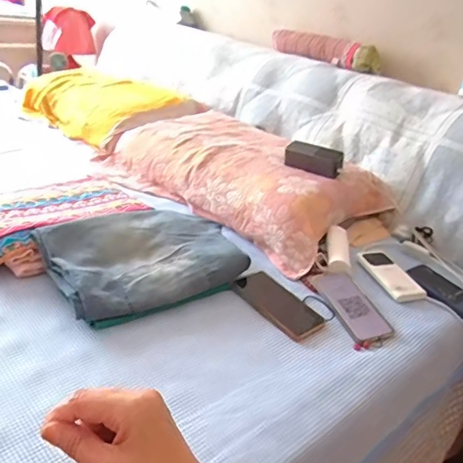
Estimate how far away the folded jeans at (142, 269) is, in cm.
86.6
